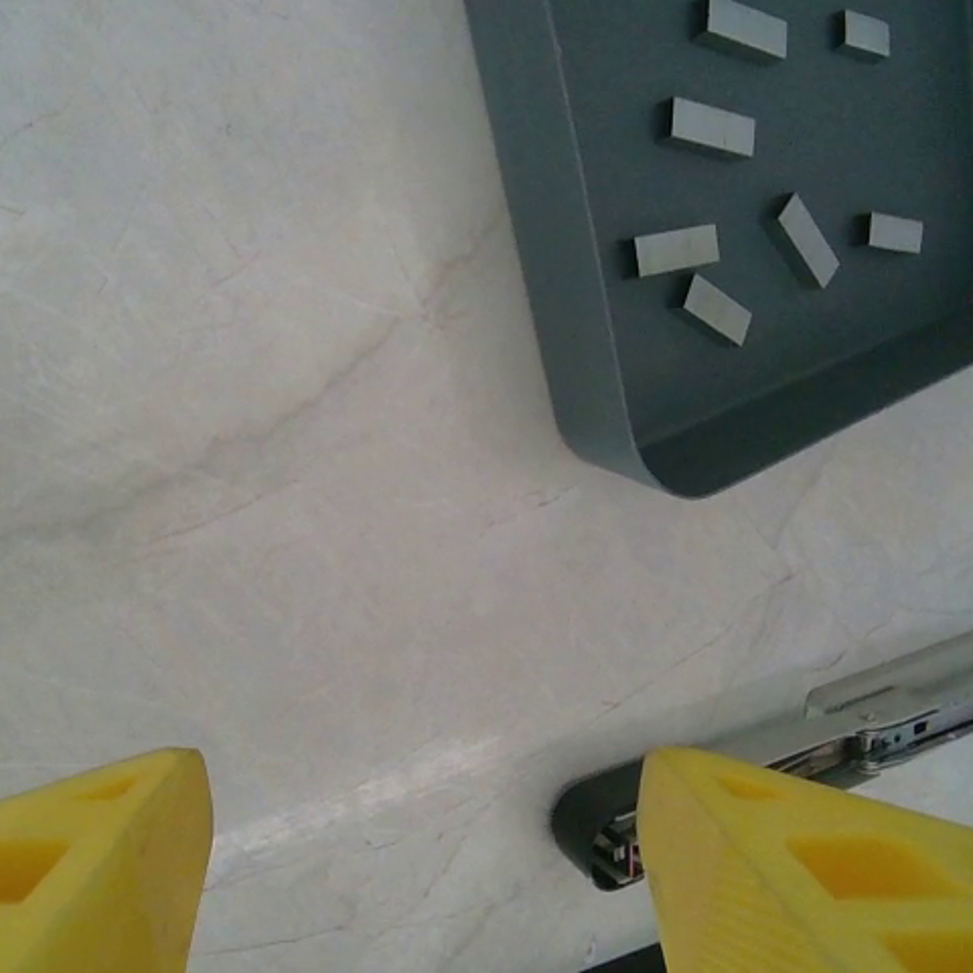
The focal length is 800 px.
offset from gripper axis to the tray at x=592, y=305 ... Right: 45 mm and up: 25 mm
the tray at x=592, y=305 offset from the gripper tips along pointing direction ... 139 mm
